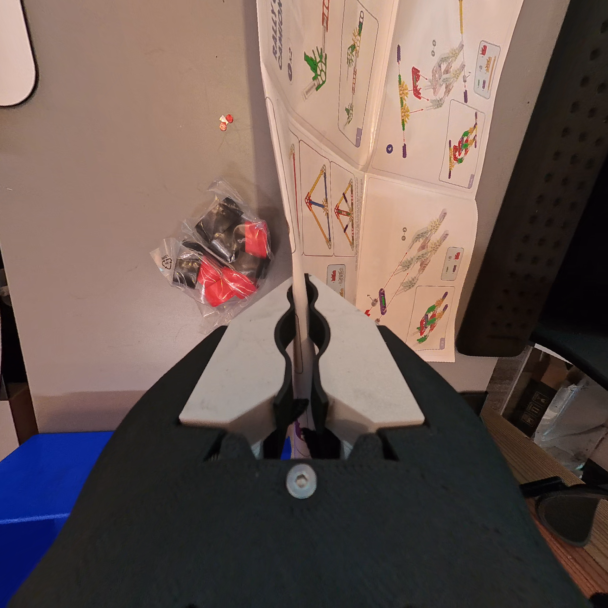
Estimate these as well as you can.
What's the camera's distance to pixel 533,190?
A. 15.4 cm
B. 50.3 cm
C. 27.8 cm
C
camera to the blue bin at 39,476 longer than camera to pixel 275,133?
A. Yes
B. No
A
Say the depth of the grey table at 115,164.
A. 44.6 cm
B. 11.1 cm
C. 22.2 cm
C
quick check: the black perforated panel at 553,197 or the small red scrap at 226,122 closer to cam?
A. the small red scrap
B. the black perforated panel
A
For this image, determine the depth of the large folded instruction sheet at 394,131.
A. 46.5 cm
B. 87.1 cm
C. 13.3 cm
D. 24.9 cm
D
